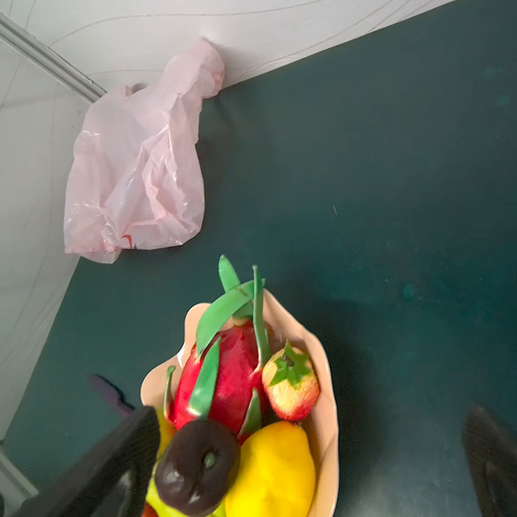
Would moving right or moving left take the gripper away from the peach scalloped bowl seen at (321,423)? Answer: left
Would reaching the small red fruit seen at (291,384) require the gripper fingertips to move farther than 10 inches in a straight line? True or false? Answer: False
